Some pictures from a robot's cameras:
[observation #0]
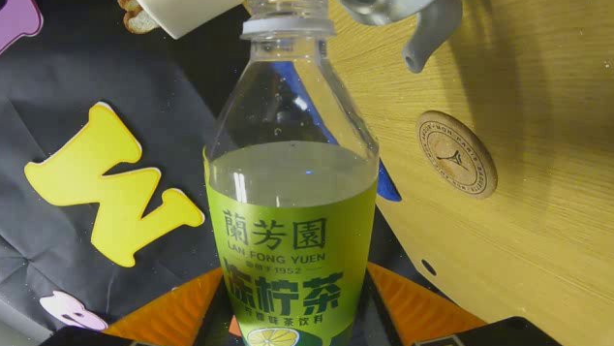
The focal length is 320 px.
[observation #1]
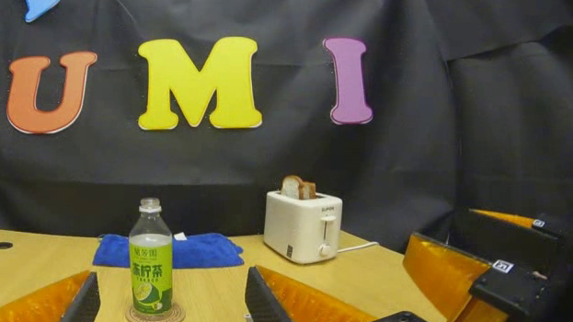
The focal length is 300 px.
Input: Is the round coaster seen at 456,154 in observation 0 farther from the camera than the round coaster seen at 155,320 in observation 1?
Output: No.
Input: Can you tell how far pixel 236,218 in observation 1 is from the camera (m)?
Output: Approx. 0.78 meters.
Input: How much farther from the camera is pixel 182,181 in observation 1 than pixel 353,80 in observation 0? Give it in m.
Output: 0.36 meters.
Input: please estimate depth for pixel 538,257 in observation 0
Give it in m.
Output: Approx. 0.24 meters.
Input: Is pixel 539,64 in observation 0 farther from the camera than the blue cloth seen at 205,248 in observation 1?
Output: No.
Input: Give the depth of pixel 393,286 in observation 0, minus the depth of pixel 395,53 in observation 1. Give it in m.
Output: -0.80 meters.
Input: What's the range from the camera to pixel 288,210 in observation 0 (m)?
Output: Approx. 0.08 meters.
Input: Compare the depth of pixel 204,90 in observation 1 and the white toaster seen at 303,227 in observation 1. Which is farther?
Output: Pixel 204,90 in observation 1.
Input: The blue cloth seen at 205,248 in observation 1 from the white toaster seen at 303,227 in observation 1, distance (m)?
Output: Approx. 0.24 meters.
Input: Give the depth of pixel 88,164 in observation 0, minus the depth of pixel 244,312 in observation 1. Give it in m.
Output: 0.12 meters.
